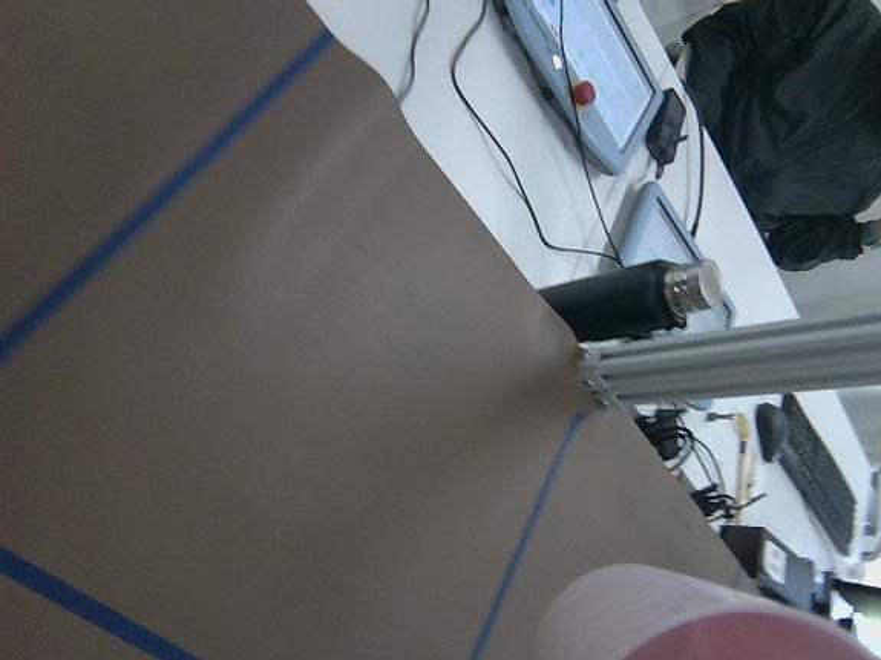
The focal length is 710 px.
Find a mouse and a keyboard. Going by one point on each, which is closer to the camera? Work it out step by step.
Mouse: at (771, 420), depth ≈ 125.1 cm
Keyboard: at (805, 458), depth ≈ 137.7 cm
Comparison: 125.1 < 137.7
Closer to the camera: mouse
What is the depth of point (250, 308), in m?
0.443
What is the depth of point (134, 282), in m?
0.392
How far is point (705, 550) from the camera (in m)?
0.859
